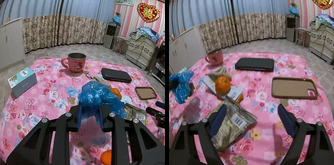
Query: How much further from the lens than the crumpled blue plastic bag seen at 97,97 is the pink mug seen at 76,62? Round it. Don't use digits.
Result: Twenty centimetres
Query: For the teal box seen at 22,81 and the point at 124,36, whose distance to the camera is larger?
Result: The point at 124,36
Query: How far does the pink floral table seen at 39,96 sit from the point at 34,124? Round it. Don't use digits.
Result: Ten centimetres
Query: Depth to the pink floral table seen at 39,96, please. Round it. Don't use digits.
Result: Twenty-three centimetres
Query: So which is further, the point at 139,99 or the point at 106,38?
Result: The point at 106,38
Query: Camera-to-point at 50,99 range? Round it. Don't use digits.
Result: Twenty-two centimetres
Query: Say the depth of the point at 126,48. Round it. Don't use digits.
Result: Two hundred eleven centimetres
